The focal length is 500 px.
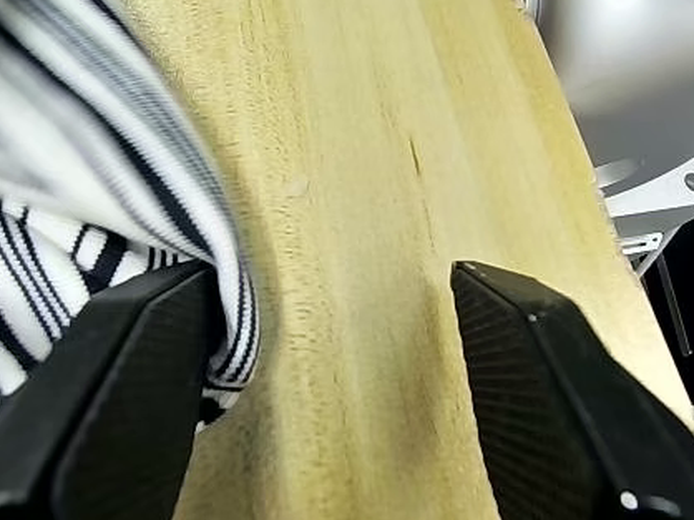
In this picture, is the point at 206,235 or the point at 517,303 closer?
the point at 517,303

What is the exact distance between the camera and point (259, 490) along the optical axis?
8.9cm

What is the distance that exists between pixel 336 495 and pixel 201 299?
0.138 feet

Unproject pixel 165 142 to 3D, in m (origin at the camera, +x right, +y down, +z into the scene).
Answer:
(-0.035, -0.023, 0.097)

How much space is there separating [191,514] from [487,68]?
0.369 ft

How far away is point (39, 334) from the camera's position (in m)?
0.087

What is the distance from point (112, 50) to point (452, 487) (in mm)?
107

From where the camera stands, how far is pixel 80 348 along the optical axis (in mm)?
65

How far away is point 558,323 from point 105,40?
0.099 metres

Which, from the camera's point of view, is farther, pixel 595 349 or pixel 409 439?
pixel 409 439

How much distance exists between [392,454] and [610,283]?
0.059 meters

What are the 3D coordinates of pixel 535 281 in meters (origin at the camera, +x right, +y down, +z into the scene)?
(0.032, 0.004, 0.084)

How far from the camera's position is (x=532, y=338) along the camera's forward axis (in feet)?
0.215

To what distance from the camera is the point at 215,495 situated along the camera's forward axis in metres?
0.088

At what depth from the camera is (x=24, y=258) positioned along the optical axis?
90 mm

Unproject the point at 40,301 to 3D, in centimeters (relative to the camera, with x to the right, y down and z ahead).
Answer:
(-5.4, 0.7, 8.9)

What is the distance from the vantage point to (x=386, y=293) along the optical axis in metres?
0.103

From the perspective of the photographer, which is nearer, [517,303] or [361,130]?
[517,303]

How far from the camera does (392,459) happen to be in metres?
0.093

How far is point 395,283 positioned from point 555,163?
0.155 ft

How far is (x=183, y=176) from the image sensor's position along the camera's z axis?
96 millimetres
